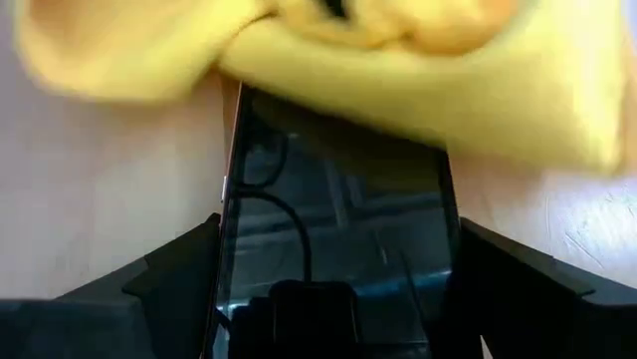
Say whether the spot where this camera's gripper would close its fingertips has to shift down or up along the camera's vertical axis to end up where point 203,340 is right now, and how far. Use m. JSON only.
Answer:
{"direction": "down", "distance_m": 0.023}

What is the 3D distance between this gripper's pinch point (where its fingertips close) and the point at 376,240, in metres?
0.016

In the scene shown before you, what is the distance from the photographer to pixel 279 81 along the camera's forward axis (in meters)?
0.103

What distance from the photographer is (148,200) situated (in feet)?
0.356

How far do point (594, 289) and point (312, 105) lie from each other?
0.084 metres

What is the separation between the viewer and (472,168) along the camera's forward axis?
11.9cm

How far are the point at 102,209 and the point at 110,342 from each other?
0.226 ft

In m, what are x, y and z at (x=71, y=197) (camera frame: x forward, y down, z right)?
(0.107, 0.006, -0.082)

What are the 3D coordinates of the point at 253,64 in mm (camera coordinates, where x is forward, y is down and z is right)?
(103, -37, -21)

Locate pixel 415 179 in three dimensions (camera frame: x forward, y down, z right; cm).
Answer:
(10.1, 0.0, 3.0)

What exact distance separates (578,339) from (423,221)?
0.044m

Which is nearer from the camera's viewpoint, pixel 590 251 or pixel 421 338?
pixel 421 338

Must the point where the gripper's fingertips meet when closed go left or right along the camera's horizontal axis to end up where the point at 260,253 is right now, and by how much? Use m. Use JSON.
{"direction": "left", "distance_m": 0.027}

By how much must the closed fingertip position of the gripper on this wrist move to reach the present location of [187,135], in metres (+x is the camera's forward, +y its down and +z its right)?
(0.008, -0.035, -0.058)

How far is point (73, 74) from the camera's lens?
0.109 m

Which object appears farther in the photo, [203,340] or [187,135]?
[187,135]

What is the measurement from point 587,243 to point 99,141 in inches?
6.90

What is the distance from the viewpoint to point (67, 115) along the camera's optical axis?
0.386 ft

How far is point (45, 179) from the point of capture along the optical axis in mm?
109

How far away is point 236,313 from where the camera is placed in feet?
0.283

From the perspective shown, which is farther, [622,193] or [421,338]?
[622,193]

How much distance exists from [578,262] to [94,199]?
16.5cm

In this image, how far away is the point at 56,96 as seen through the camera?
4.73 inches

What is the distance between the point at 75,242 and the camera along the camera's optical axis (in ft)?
0.337

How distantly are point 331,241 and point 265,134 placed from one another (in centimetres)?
4.0
